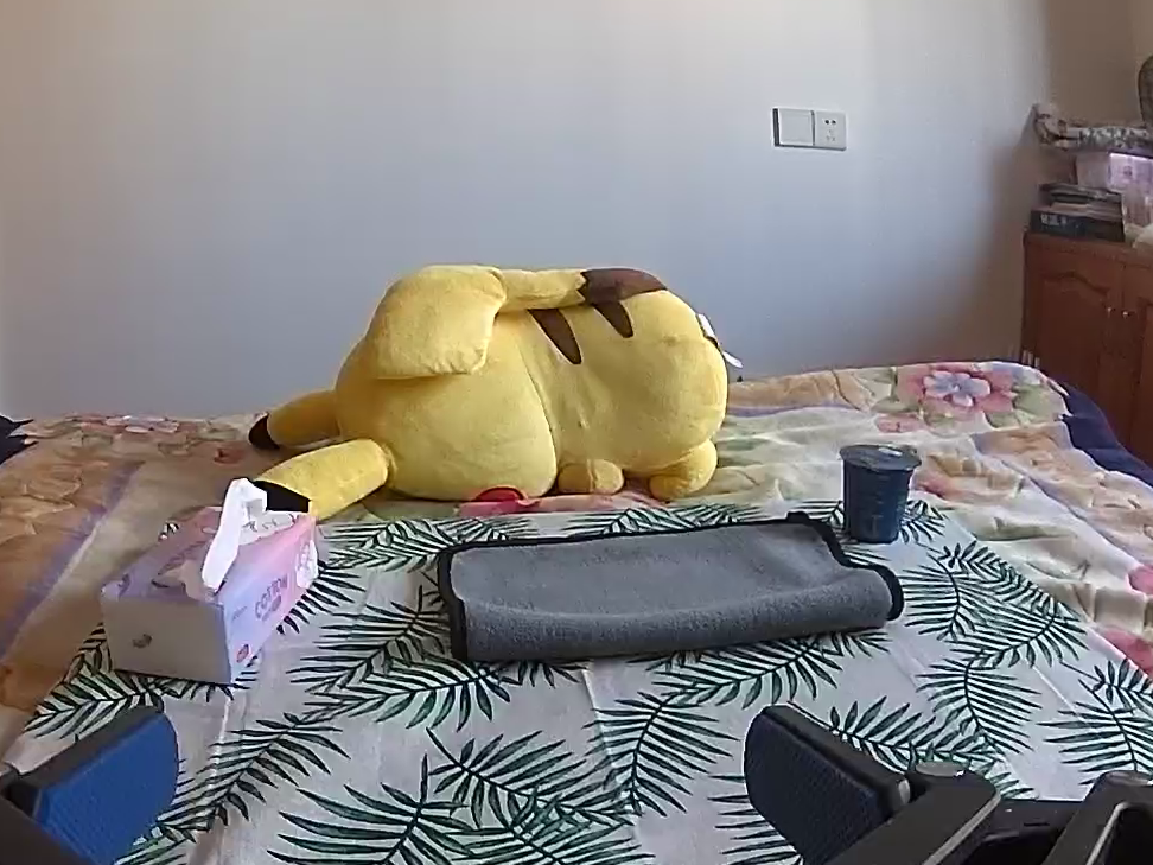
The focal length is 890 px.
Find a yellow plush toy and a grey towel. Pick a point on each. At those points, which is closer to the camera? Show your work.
Yellow plush toy: at (482, 376), depth ≈ 80.1 cm
Grey towel: at (620, 596), depth ≈ 56.7 cm
Depths: 56.7 < 80.1
Closer to the camera: grey towel
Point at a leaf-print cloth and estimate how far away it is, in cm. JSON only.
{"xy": [383, 794], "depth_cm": 40.2}
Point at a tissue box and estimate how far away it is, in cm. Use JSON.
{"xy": [165, 633], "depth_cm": 49.4}
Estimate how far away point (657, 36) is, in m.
1.608
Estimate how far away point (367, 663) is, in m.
0.521
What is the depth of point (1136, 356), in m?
1.372
